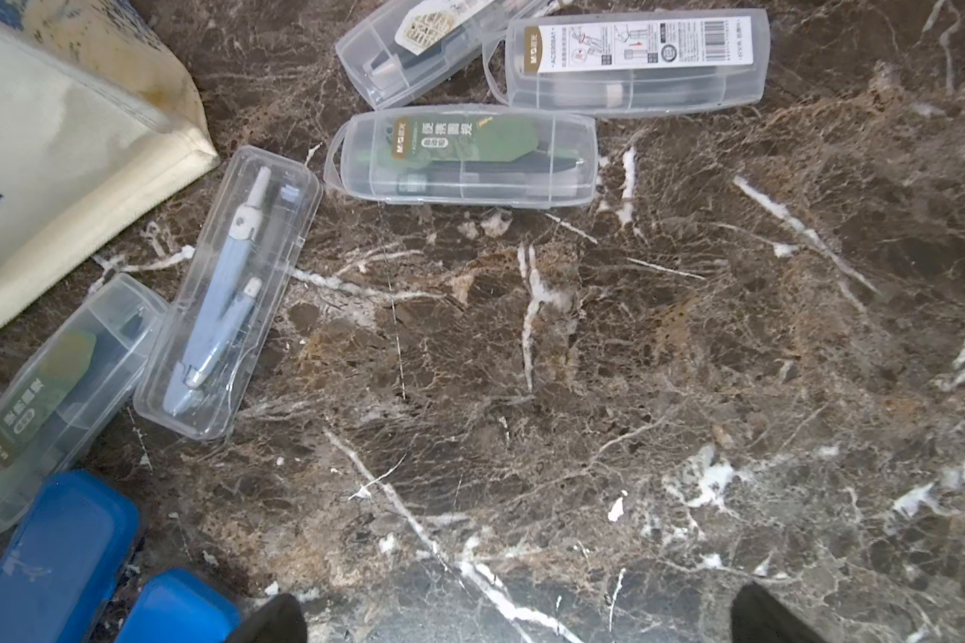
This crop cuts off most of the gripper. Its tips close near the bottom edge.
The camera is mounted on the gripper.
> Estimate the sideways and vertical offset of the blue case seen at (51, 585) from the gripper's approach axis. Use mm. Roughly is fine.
Left by 220 millimetres, down by 90 millimetres
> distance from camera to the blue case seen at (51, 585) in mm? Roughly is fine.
~205 millimetres
